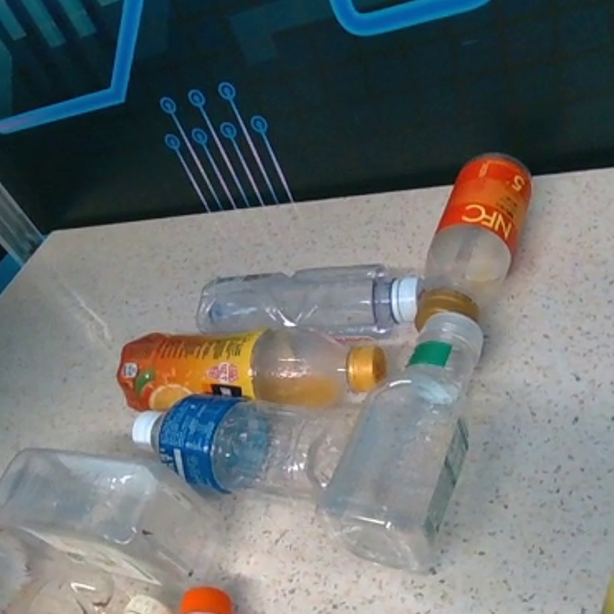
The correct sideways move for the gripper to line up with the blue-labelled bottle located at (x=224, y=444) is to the left.
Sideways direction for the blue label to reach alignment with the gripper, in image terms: right.
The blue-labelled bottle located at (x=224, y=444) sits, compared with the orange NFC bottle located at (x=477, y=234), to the left in the photo.
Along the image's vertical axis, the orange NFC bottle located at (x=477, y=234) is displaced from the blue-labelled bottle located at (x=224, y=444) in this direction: up.
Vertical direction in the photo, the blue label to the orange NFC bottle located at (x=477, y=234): up.
